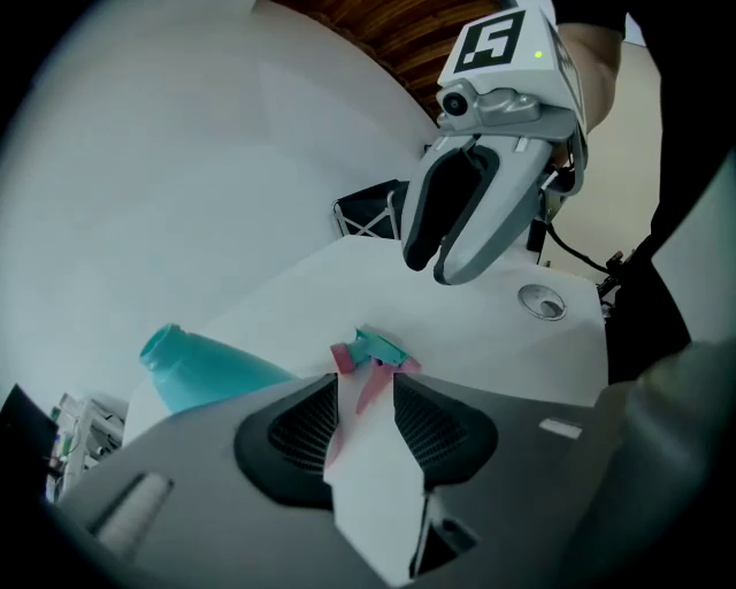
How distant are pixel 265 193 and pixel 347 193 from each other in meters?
0.605

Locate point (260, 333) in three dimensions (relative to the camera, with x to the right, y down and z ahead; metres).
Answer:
(-0.181, 0.072, 0.258)

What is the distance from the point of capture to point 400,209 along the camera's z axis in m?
0.919

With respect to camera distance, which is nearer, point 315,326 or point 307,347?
point 307,347

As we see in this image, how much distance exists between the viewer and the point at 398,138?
1375mm

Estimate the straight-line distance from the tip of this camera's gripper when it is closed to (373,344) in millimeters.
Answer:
61

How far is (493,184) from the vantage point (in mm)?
73

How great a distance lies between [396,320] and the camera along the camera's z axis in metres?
0.214

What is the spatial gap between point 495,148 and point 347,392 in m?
0.219

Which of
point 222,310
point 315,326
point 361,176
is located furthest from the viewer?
point 361,176

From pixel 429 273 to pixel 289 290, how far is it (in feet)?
0.926

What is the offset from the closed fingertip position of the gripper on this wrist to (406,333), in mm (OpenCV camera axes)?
(35, -4, 84)

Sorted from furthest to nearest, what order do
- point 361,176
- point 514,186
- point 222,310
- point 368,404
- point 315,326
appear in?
point 361,176 → point 222,310 → point 315,326 → point 368,404 → point 514,186

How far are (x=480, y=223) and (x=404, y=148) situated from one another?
199.1cm

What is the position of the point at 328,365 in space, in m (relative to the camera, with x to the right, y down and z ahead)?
(-0.046, 0.085, 0.183)

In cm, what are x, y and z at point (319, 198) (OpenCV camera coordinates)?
(-34.4, -63.0, 109.0)

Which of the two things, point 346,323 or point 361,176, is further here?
point 361,176

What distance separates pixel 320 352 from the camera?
200mm

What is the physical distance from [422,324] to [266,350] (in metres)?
0.219

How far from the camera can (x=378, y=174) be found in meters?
1.358

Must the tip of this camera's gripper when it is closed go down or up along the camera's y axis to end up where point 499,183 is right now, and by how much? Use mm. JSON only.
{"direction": "up", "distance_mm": 110}

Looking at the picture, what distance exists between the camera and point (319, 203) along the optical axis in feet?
3.614

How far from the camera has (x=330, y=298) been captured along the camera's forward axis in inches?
11.38

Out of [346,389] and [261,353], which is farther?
[261,353]

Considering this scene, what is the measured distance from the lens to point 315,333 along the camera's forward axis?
230 mm

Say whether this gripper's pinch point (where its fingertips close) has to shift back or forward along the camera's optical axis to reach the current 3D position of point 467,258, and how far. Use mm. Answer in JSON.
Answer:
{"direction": "back", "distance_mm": 28}

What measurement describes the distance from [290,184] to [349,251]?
2.851 ft
